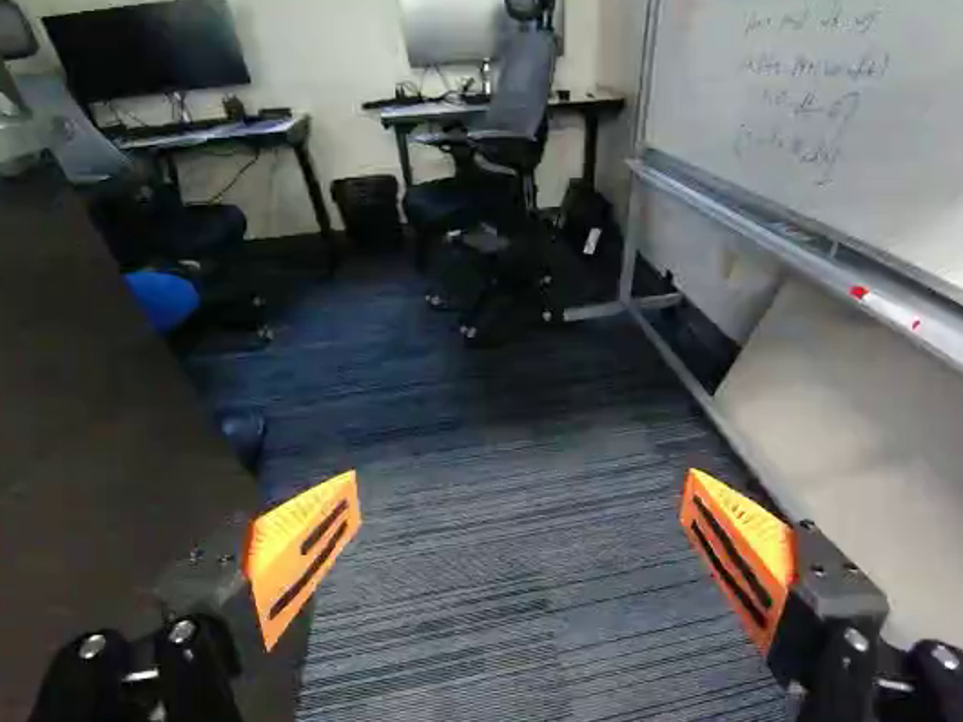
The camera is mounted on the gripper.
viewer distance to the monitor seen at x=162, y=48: 2.0 m
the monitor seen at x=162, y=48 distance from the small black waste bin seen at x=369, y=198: 1.1 m
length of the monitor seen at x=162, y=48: 0.8 m
